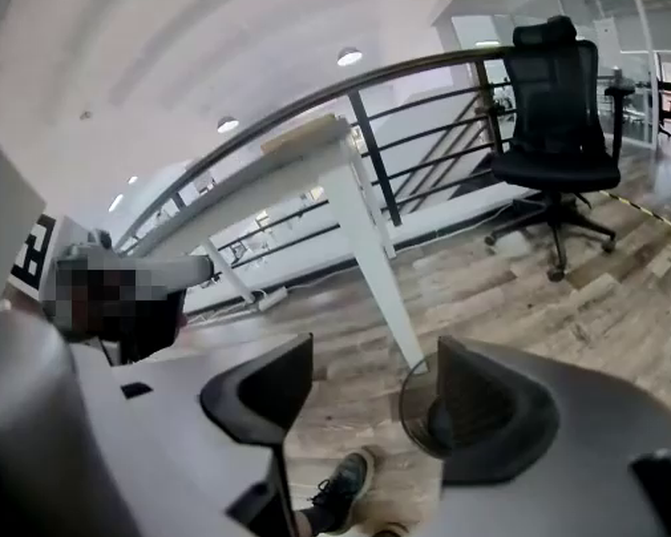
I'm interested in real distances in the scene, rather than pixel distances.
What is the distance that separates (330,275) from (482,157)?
2.572m

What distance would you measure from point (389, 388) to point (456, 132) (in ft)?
9.398

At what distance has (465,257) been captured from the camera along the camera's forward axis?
921 millimetres

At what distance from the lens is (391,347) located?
785 millimetres

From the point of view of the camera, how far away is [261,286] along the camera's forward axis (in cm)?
153.6

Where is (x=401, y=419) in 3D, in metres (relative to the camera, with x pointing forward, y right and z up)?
(0.561, 0.192, -0.499)

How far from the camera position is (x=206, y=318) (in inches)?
66.87

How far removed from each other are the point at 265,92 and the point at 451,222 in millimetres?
6560

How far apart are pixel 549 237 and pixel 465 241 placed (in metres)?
0.482

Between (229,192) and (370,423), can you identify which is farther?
(370,423)

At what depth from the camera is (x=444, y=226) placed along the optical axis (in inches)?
43.36

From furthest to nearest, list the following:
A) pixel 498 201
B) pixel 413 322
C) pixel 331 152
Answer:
pixel 498 201
pixel 413 322
pixel 331 152

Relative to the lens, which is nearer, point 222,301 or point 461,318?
point 461,318

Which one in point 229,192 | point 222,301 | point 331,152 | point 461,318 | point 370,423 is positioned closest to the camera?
point 331,152

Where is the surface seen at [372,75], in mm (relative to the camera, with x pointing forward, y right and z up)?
(733, 146, 978)

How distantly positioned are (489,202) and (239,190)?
136.9 centimetres

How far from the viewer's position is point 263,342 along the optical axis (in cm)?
111.6

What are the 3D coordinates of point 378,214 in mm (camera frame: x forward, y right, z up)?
(1047, 228, 294)

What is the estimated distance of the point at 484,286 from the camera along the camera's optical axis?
747mm

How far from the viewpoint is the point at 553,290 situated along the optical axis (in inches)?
20.89

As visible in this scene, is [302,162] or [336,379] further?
[336,379]

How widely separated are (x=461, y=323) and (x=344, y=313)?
57.1 cm

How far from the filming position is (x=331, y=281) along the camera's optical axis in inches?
51.91
